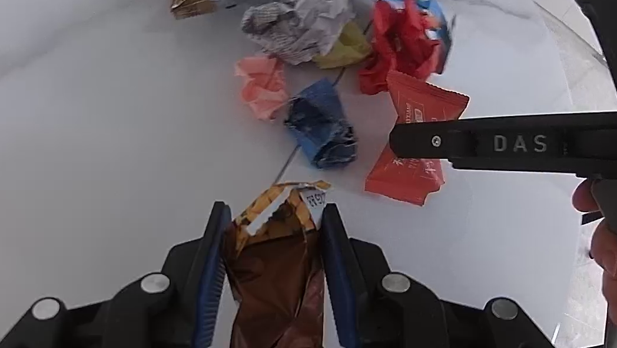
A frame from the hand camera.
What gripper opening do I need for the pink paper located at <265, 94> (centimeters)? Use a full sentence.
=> The true width of the pink paper located at <265, 94> is 2.6 centimeters.
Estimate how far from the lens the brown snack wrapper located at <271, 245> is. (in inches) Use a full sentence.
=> The camera sees the brown snack wrapper located at <271, 245> at a depth of 4.1 inches.
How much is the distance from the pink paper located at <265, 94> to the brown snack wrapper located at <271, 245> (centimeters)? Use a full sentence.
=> The segment joining the pink paper located at <265, 94> and the brown snack wrapper located at <271, 245> has a length of 11.1 centimeters.
